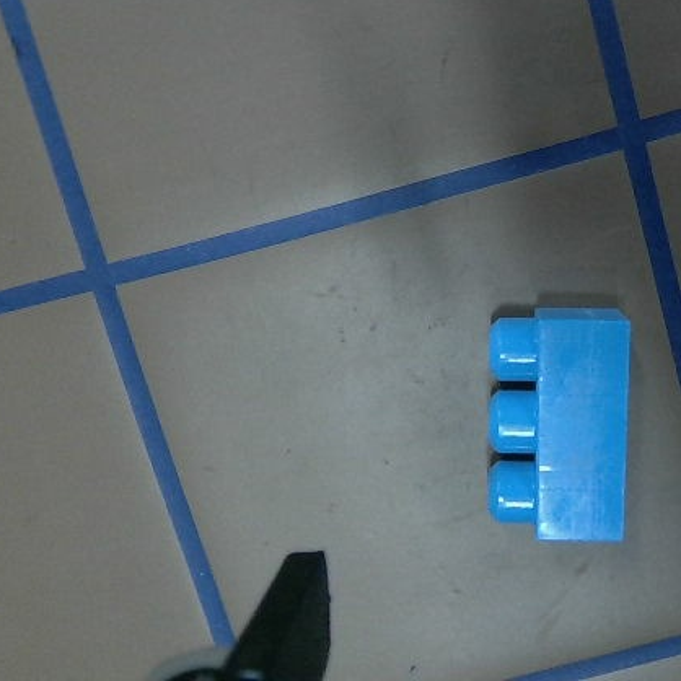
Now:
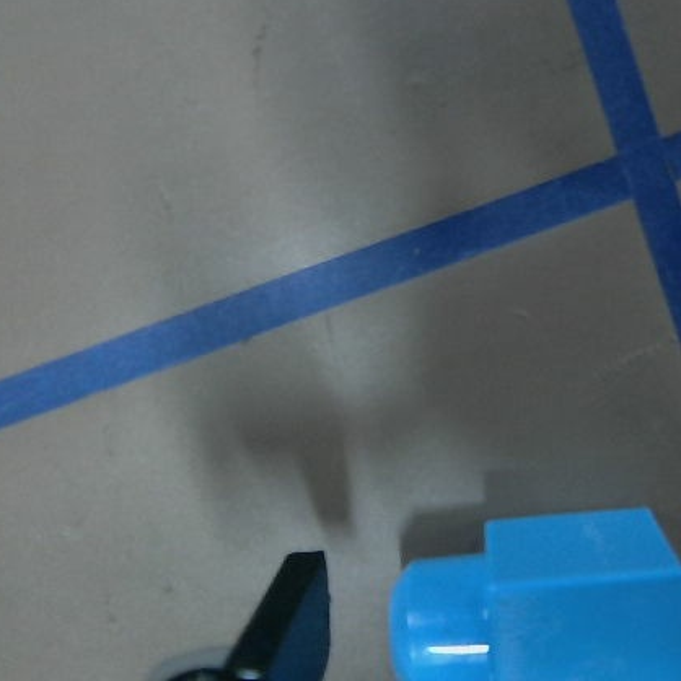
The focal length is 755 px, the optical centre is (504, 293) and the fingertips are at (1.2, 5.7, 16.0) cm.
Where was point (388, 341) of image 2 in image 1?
[496, 211]
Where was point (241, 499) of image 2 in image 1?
[415, 286]
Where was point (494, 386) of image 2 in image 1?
[546, 239]
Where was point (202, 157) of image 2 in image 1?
[412, 111]
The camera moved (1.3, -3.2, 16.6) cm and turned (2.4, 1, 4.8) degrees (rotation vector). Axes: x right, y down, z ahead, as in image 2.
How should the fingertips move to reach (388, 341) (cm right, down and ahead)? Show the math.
Match in image 1: (496, 211)
Lens distortion: small
With the camera's turn undone = (496, 211) rotated by (-2.4, -1, -4.8) degrees = (477, 244)
Shift in y = 244 - 341 = -97 px
Pixels from centre = 244 - 293 = -49 px
Depth = (focal length * move down - pixels from centre * move ahead) / shift = (755 * (-3.2) - (-49) * 16.6) / (-97) = (-2416 - (-813.4)) / (-97) = -1602.6 / (-97) = 16.5 cm
Right of the camera = (x - centre x) * depth / focal length = (388 - 504) * 16.5 / 755 = -2.5 cm
Down from the camera = (y - centre y) * depth / focal length = (341 - 293) * 16.5 / 755 = 1.0 cm
Offset = (right, down, depth) - fingertips = (-2.5, 1.0, 16.5) - (1.2, 5.7, 16.0) = (-3.7, -4.7, 0.5) cm
Between the fingers? no
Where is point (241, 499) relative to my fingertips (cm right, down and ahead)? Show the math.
Match in image 1: (415, 286)
Lens distortion: small
With the camera's turn undone = (415, 286) rotated by (-2.4, -1, -4.8) degrees = (403, 326)
Shift in y = 326 - 499 = -173 px
Pixels from centre = 326 - 293 = 33 px
Depth = (focal length * move down - pixels from centre * move ahead) / shift = (755 * (-3.2) - 33 * 16.6) / (-173) = (-2416 - 547.8) / (-173) = -2963.8 / (-173) = 17.1 cm
Right of the camera = (x - centre x) * depth / focal length = (241 - 504) * 17.1 / 755 = -6.0 cm
Down from the camera = (y - centre y) * depth / focal length = (499 - 293) * 17.1 / 755 = 4.7 cm
Offset = (right, down, depth) - fingertips = (-6.0, 4.7, 17.1) - (1.2, 5.7, 16.0) = (-7.2, -1.0, 1.1) cm
Between the fingers? no
